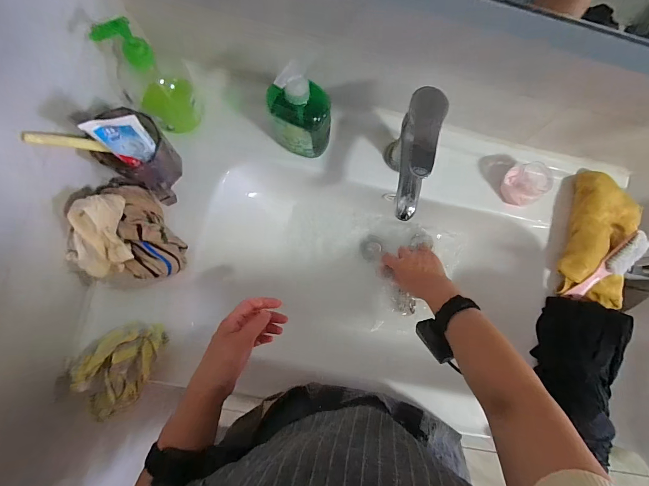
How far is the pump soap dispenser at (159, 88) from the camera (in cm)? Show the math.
Endpoints: (94, 23), (197, 127)
Physical size: about 18.8 cm
Size in pixels = sqrt((197 - 94)^2 + (127 - 23)^2) = 146 px
Focal length: about 320 px
Distance from the camera = focal length * physical size / size in pixels = 320 * 18.8 / 146 = 41.2 cm
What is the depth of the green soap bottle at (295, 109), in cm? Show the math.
Endpoints: (298, 63), (298, 155)
Physical size: about 12.2 cm
Size in pixels = 155 - 63 = 92 px
Distance from the camera = focal length * physical size / size in pixels = 320 * 12.2 / 92 = 42.4 cm
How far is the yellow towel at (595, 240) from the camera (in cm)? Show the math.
Endpoints: (610, 176), (587, 299)
Physical size: about 20.3 cm
Size in pixels = sqrt((610 - 587)^2 + (299 - 176)^2) = 125 px
Distance from the camera = focal length * physical size / size in pixels = 320 * 20.3 / 125 = 52.0 cm
